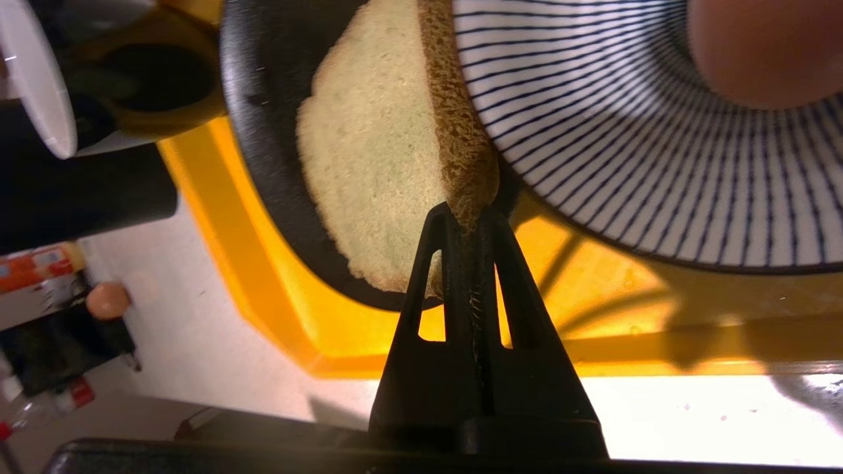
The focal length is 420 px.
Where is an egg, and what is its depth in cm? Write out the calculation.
Position in the image: (107, 301)
Opposite edges: (85, 300), (129, 300)
Size in the image = 129 − 85 = 44 px
True size ≈ 6.7 cm
Distance = focal length × true size ÷ size in the image = 420 × 6.7 ÷ 44 = 64.0 cm
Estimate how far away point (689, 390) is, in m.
0.17
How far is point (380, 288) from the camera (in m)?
0.23
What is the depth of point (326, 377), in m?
0.33
